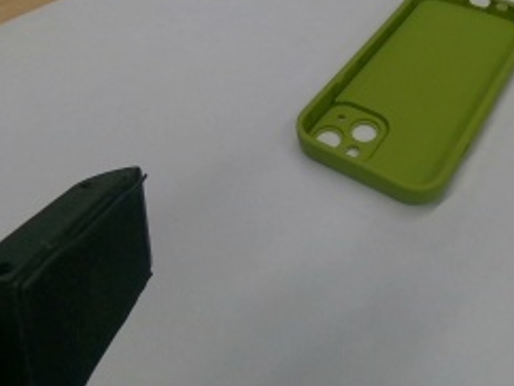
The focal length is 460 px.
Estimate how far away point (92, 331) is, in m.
0.07
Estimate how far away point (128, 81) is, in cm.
26.7
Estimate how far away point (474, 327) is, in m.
0.17
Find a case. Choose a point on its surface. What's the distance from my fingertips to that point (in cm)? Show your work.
Where the fingertips would meet: pixel (350, 187), depth ≈ 11.4 cm
Case: pixel (419, 102), depth ≈ 24.0 cm
Forward = object depth − fingertip depth = 24.0 − 11.4 = 12.6 cm
Right of the fingertips ≈ 4.7 cm
Down from the fingertips ≈ -3.5 cm
Straight-line distance = √(forward² + right² + down²) = √(12.6² + 4.7² + (-3.5)²) = 13.9 cm
